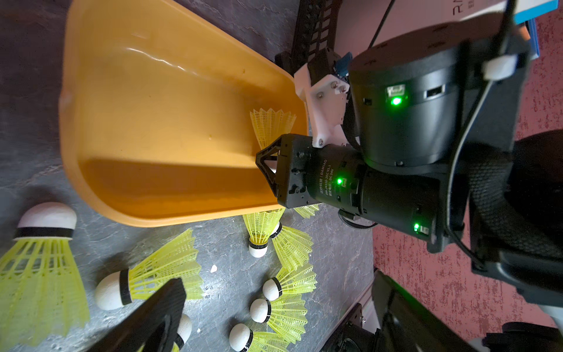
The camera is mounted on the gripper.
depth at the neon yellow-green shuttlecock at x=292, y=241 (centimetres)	30.1
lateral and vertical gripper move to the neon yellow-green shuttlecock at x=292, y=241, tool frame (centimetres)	right by 2.0 / down by 13.3
